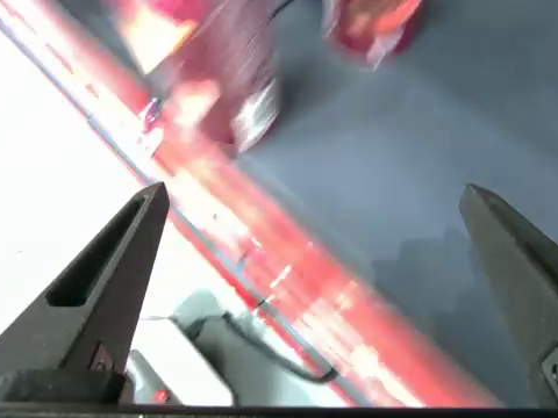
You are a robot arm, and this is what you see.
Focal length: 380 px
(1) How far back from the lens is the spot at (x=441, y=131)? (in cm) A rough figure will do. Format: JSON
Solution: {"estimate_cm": 25}
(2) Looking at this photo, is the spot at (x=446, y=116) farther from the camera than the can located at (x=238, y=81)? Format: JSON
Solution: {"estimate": true}
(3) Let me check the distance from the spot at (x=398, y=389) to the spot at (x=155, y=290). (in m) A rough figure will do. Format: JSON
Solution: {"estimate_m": 1.04}
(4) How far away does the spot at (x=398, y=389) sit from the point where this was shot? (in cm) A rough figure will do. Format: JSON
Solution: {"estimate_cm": 20}
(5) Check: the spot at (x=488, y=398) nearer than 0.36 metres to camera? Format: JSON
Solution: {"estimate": true}
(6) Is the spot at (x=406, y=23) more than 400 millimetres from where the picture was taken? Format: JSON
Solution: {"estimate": false}
